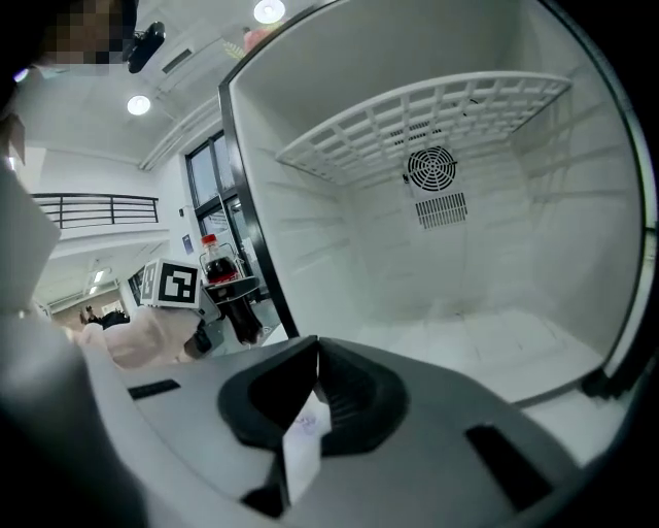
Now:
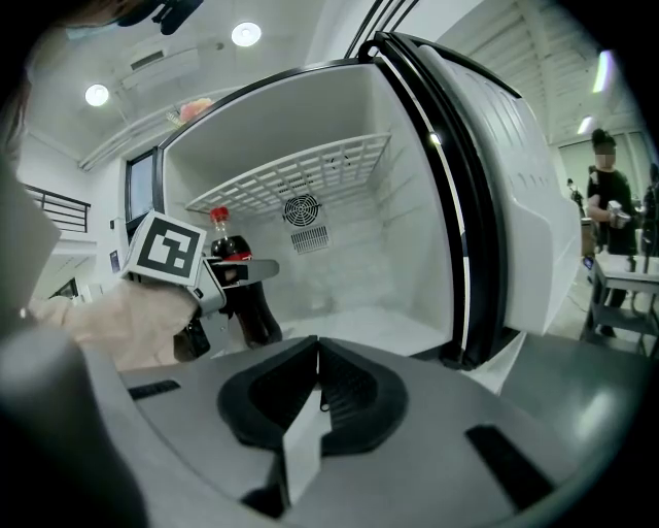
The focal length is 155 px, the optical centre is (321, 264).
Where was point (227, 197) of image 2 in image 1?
[343, 138]
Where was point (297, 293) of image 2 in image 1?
[417, 284]
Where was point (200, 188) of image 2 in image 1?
[289, 132]
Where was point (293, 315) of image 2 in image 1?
[408, 314]
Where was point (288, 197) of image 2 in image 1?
[414, 149]
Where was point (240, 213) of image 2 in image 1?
[347, 171]
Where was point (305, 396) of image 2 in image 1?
on the gripper
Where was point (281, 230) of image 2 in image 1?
[401, 196]
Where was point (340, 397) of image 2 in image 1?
on the gripper
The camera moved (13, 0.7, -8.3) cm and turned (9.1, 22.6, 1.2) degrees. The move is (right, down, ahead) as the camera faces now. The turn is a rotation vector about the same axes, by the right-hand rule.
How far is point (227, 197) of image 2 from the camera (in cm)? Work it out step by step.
Match in image 1: (343, 138)
Lens distortion: too large to triangulate
Depth ≈ 24.3 cm
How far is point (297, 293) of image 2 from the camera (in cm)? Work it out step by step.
Match in image 1: (417, 284)
Lens distortion: too large to triangulate
Depth ≈ 38.9 cm
